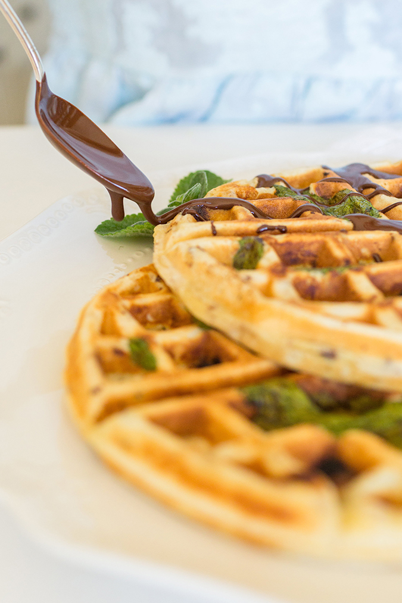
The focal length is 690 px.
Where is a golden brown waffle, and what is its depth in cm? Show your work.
Location: (162, 337)
Endpoints: (68, 349), (276, 366)
Apparent span = sqrt((276 - 68)^2 + (366 - 349)^2) = 209 px
Physical span ≈ 7.1 cm
Distance from the camera = focal length * physical span / apparent span = 690 * 7.1 / 209 = 23.4 cm
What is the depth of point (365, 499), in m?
0.196
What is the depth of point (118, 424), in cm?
20.8
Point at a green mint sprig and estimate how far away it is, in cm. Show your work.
Location: (177, 198)
Endpoints: (102, 236), (217, 175)
Apparent span = sqrt((217 - 102)^2 + (236 - 175)^2) = 130 px
Physical span ≈ 6.3 cm
Distance from the camera = focal length * physical span / apparent span = 690 * 6.3 / 130 = 33.4 cm
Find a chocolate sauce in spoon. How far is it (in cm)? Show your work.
Location: (90, 149)
Endpoints: (36, 84), (147, 204)
Apparent span = sqrt((147 - 36)^2 + (204 - 84)^2) = 163 px
Physical span ≈ 7.1 cm
Distance from the camera = focal length * physical span / apparent span = 690 * 7.1 / 163 = 30.1 cm
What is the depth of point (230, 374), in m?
0.227
